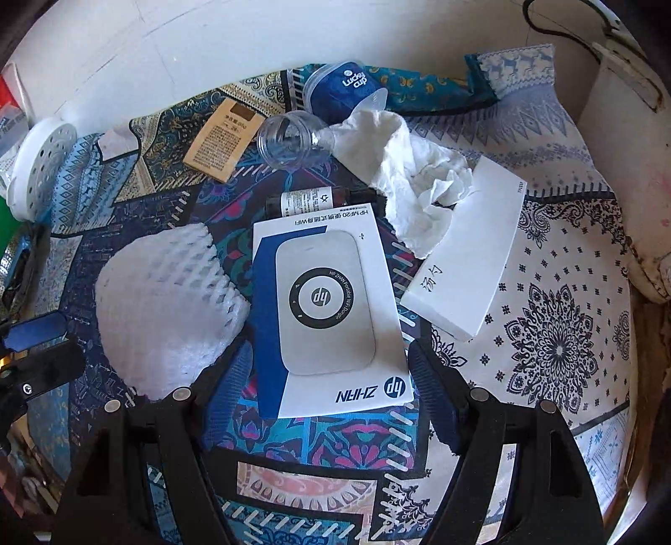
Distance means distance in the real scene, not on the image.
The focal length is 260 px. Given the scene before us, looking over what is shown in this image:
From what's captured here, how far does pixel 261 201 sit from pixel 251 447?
0.178 metres

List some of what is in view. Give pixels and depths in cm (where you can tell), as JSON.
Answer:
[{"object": "blue cup", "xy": [344, 88], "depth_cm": 17.0}, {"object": "white perforated disc", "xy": [42, 168]}, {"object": "dark bottle", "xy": [310, 199], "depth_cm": 15.8}, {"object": "slim white box", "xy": [466, 252], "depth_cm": 14.2}, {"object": "clear cup", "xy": [289, 141]}, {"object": "brown paper sleeve", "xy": [222, 138], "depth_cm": 15.7}]

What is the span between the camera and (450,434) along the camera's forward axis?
6.3 centimetres

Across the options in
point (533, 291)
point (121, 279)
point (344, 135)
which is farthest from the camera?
point (344, 135)

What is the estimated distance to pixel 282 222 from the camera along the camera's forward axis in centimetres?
14.6

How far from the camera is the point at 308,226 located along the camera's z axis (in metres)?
0.142

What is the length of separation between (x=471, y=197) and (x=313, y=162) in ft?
0.429

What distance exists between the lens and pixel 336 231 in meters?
0.139

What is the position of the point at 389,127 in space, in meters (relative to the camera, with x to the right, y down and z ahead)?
(0.045, -0.109, 0.160)

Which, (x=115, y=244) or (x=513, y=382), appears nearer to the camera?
(x=513, y=382)

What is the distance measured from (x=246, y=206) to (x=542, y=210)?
260mm

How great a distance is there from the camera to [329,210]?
0.479ft

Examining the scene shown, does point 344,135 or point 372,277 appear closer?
point 372,277

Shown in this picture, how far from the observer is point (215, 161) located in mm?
159

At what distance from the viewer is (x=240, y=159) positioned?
22.6 centimetres

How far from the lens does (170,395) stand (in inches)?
2.71

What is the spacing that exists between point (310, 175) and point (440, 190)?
10.5 cm

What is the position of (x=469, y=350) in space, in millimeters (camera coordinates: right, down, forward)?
(84, 44, 133)
